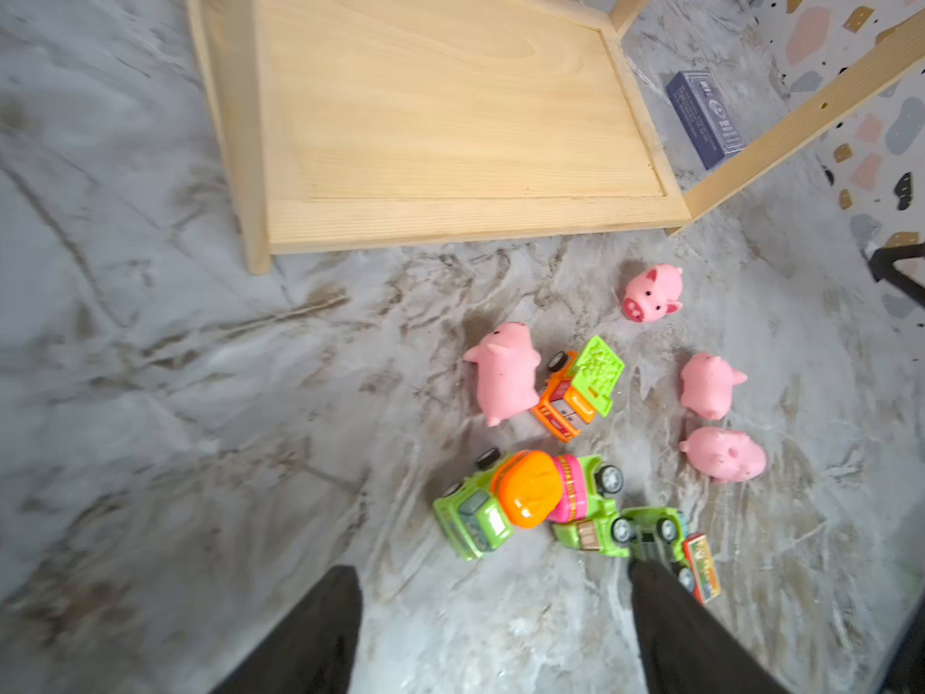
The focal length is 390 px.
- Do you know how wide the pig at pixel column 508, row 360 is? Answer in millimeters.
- 33 millimeters
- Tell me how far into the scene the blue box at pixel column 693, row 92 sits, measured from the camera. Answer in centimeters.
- 36.9 centimeters
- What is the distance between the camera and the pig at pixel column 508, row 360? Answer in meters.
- 0.182 meters
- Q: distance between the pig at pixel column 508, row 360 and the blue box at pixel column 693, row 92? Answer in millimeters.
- 353 millimeters
